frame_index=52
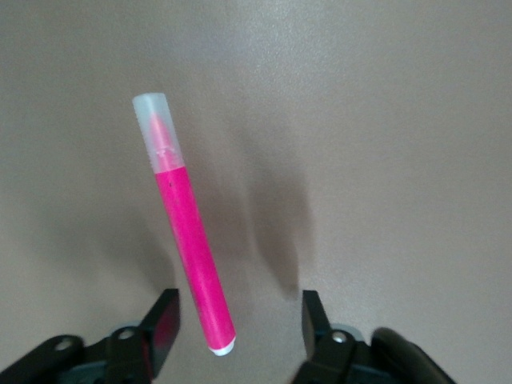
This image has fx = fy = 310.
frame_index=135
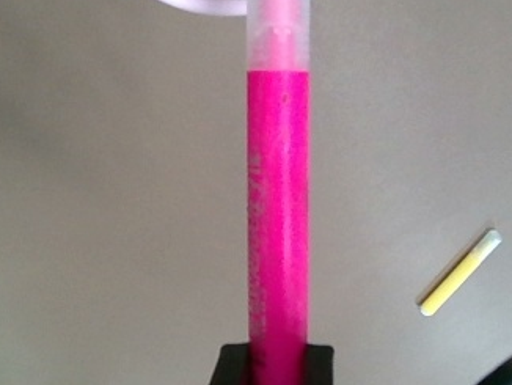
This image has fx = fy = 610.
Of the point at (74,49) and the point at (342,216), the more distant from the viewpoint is the point at (342,216).
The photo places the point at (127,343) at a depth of 484 mm.
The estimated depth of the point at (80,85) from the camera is 293 mm.
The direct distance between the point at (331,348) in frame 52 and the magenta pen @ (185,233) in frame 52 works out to 78 mm.
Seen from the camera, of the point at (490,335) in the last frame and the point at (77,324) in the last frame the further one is the point at (490,335) in the last frame.
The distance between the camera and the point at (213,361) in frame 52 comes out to 168 mm.
